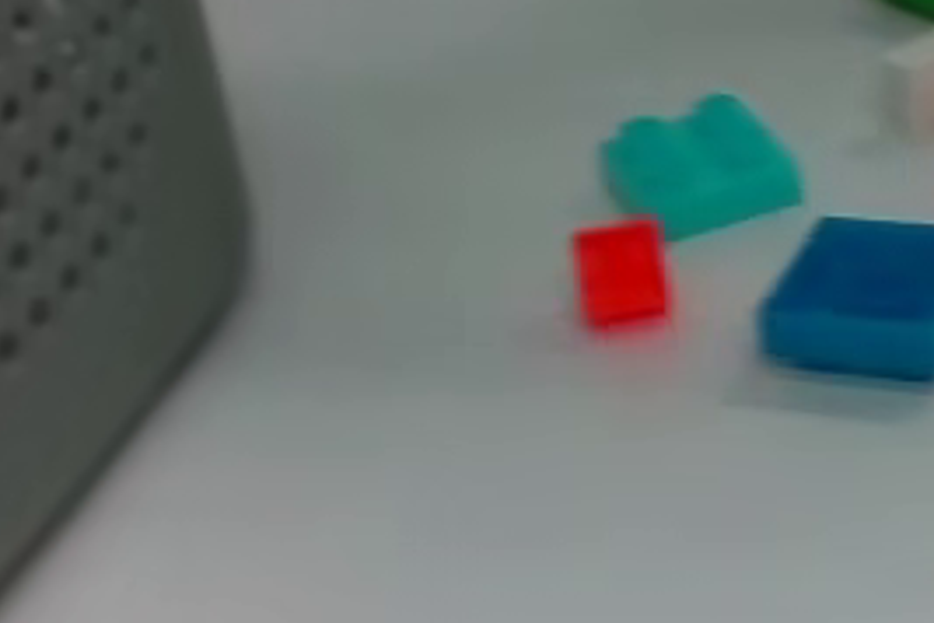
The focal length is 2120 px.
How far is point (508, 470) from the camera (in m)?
0.347
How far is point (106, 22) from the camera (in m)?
0.355
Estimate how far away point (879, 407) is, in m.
0.345
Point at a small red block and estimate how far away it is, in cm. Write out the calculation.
Location: (620, 257)
Edges: (615, 225), (627, 319)
Apparent size = √((627 - 615)² + (319 - 225)²) = 95 px
True size ≈ 1.7 cm
Distance from the camera = focal length × true size / apparent size = 2120 × 1.7 / 95 = 37.9 cm
